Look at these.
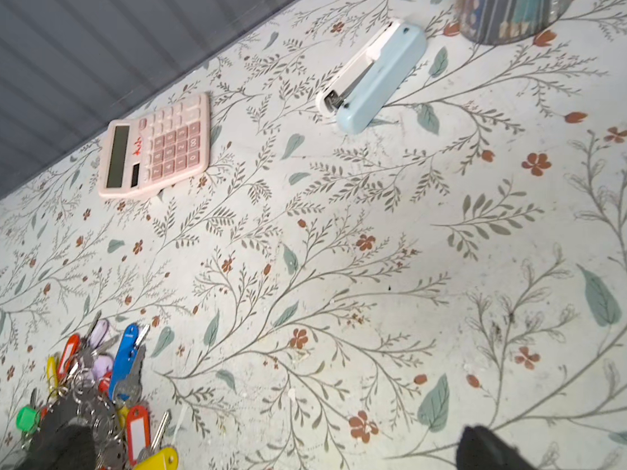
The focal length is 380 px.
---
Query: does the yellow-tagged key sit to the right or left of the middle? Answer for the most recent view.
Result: left
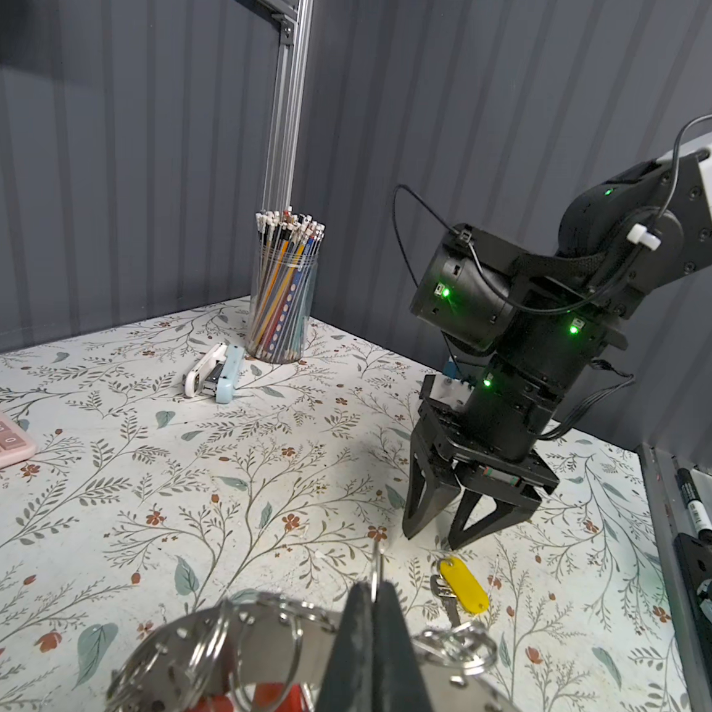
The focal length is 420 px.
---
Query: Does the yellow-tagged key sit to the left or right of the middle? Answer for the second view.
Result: right
